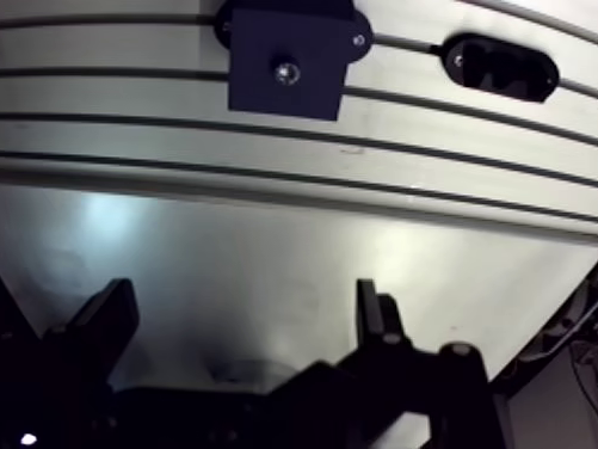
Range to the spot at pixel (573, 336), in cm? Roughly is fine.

around 206 centimeters

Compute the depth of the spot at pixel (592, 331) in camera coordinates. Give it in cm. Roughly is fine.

around 203 centimeters

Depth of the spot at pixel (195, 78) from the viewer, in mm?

around 360 millimeters

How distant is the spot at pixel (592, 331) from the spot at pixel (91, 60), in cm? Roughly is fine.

around 252 centimeters

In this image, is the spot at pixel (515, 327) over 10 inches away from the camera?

yes

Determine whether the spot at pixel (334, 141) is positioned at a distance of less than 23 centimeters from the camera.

no

